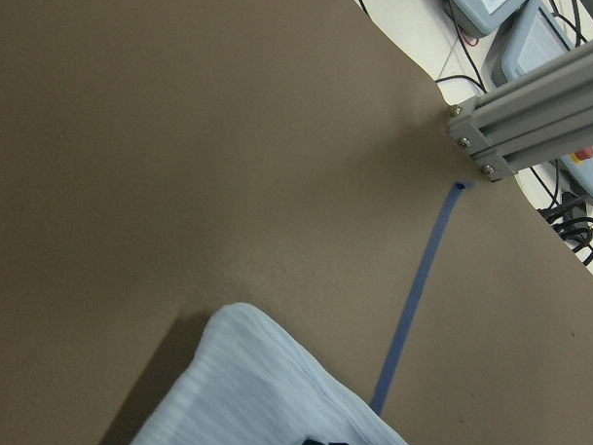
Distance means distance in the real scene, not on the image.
- Could you work out the distance between point (514, 236) and point (395, 174)?
- approx 14.3cm
- Range to point (117, 392)?
- About 19.4cm.
- Depth check: is point (384, 98) in front of point (123, 138) from the camera's point of view? Yes or no?
- No
- Tell me how far into the scene point (514, 236) sits, measured from the camera.
- 39.2cm from the camera.
